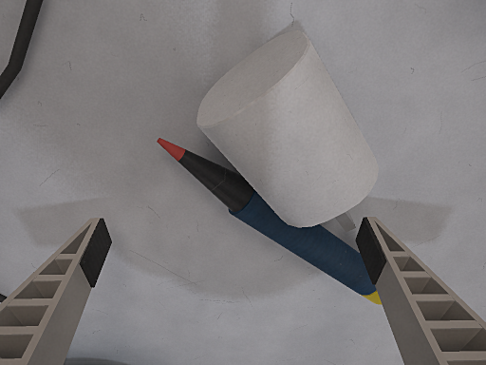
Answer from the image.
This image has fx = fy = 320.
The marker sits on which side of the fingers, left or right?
right
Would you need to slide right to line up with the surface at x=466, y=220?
yes
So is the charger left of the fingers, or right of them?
right
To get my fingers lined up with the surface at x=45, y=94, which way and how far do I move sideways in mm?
left by 68mm
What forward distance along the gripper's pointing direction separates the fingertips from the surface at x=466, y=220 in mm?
15mm
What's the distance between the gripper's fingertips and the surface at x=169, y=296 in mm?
82mm
